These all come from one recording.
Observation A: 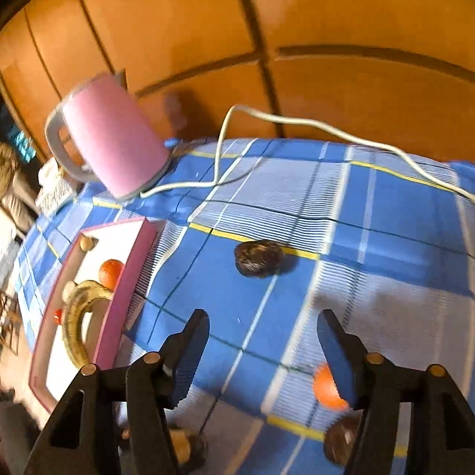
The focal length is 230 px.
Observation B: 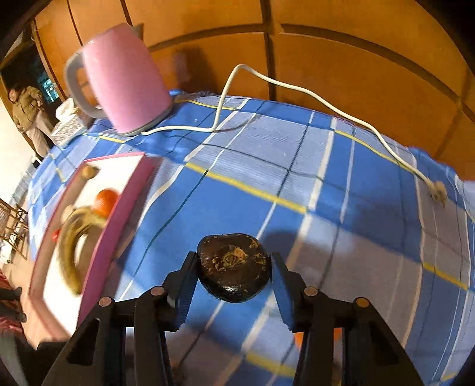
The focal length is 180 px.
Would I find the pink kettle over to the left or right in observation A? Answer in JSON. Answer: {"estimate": "left"}
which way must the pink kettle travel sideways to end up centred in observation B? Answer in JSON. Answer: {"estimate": "right"}
